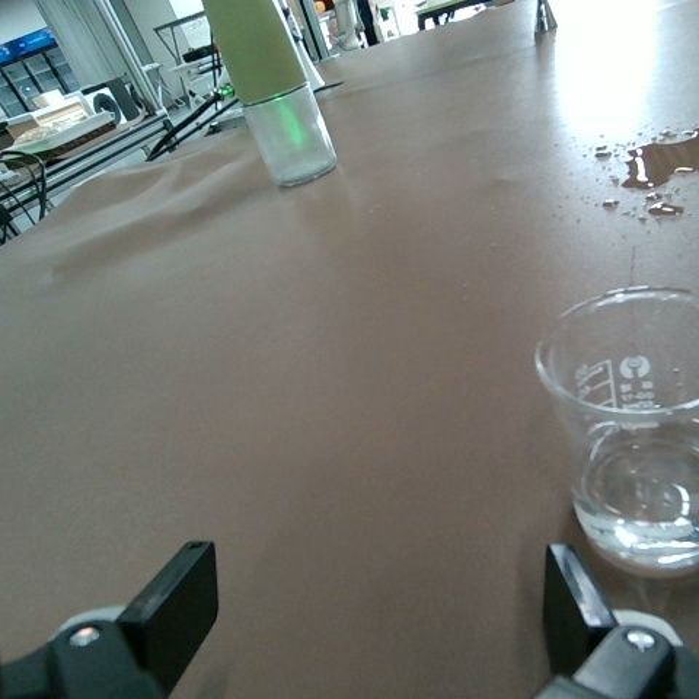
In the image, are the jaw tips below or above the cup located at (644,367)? In the image, the jaw tips are below the cup located at (644,367).
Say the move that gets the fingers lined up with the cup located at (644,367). Translate 9.4 cm right and 4.8 cm up.
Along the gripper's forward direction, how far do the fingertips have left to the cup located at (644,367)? 5.2 cm more.
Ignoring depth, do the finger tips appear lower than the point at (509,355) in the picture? Yes.
